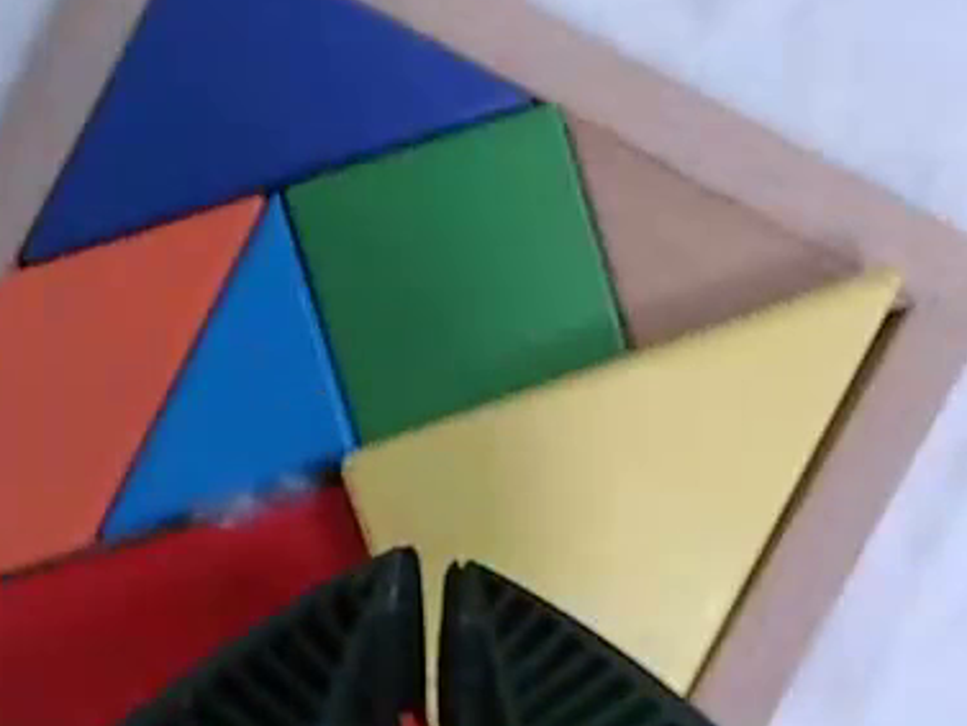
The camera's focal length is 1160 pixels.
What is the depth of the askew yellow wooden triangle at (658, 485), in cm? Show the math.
True size ≈ 3.7 cm
Edges: (614, 361), (714, 642)
Size in the image = √((714 − 614)² + (642 − 361)²) = 298 px
Depth = focal length × true size / size in the image = 1160 × 3.7 / 298 = 14.4 cm
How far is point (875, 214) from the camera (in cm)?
14.5
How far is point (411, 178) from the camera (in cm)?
14.4
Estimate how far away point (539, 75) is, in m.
0.14
